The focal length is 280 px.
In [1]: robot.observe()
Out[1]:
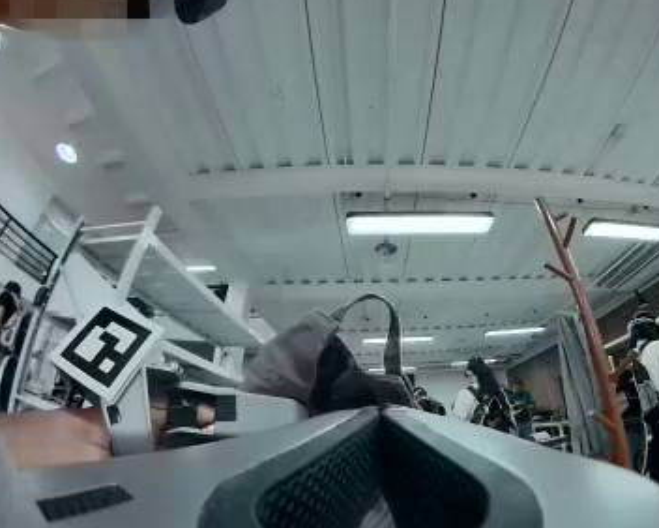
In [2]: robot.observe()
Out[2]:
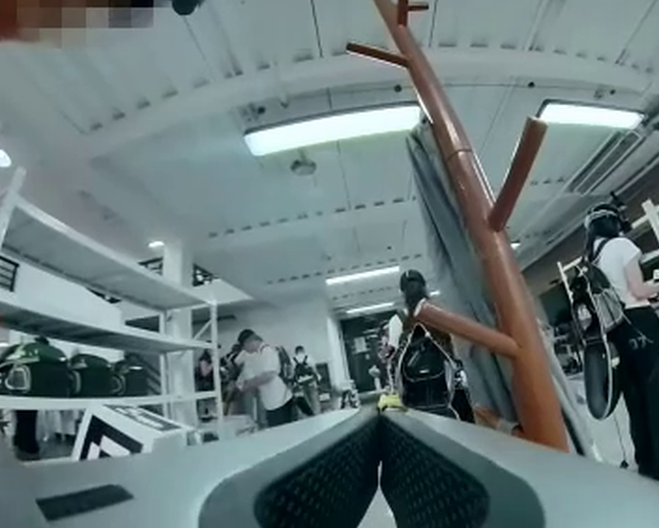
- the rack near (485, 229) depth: 0.2 meters
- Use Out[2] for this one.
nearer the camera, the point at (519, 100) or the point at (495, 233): the point at (495, 233)
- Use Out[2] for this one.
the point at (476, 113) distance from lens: 2.0 meters
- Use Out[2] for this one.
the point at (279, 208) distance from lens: 3.2 meters
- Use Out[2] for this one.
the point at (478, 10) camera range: 1.2 meters
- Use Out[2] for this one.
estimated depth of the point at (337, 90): 1.9 meters
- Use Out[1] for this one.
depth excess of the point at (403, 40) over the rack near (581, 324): 0.8 meters
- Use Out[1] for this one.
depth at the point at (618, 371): 0.4 meters
